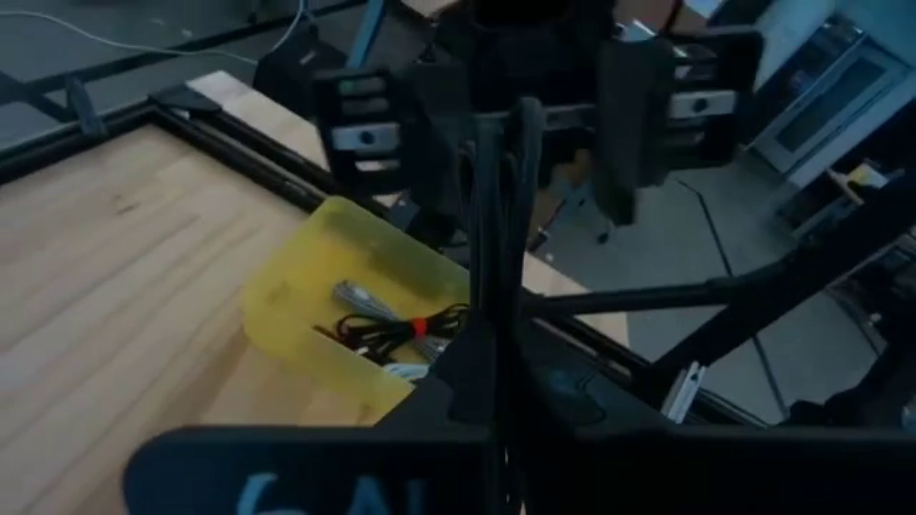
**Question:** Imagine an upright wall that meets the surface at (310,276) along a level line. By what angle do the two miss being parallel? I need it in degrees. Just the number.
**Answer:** 89

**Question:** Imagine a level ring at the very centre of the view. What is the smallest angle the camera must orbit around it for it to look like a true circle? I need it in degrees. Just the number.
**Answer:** 53

